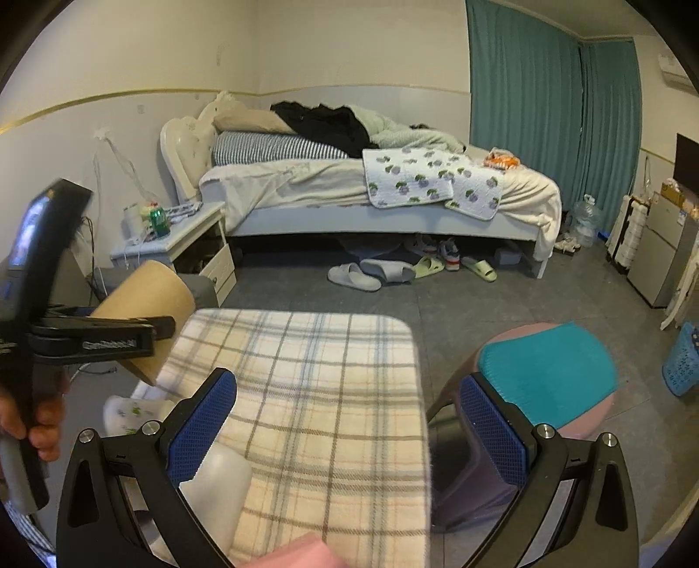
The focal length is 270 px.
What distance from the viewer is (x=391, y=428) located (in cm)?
26.1

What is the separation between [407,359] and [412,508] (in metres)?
0.19

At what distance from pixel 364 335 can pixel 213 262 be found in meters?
1.05

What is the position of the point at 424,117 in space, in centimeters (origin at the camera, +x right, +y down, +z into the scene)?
(72.2, -169.5, 212.3)

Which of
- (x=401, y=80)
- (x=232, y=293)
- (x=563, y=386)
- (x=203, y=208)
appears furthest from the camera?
(x=401, y=80)

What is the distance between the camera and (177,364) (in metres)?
0.33

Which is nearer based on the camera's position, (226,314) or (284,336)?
(284,336)

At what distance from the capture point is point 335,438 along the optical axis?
0.25m

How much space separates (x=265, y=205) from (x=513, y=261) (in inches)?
58.81

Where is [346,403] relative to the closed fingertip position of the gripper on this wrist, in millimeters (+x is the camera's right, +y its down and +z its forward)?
(-5, 88, 161)

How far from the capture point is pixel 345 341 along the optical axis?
369 millimetres

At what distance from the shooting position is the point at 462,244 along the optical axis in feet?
5.08

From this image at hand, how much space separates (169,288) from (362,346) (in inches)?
9.90

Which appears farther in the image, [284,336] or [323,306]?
[323,306]

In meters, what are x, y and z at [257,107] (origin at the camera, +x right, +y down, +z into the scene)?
(-0.893, -1.809, 2.052)

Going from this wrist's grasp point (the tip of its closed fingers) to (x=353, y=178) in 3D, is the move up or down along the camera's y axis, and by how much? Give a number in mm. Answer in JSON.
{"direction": "up", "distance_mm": 571}

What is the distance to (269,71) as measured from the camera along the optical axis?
6.211 ft

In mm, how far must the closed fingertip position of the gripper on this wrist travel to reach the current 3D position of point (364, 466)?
166

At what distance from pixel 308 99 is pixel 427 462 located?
9.174 feet

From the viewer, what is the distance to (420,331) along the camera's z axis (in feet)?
3.55

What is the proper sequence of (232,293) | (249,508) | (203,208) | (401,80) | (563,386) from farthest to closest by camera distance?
(401,80) > (232,293) > (203,208) > (563,386) > (249,508)

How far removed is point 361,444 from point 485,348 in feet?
0.87

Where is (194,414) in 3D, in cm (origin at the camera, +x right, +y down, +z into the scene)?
(-5.1, 4.0, 7.1)

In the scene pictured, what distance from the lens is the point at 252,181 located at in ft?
3.92

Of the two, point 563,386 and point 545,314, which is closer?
point 563,386

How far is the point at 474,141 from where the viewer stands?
222.8 centimetres

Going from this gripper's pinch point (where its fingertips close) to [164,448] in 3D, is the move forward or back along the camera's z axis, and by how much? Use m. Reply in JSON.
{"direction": "back", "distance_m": 0.075}
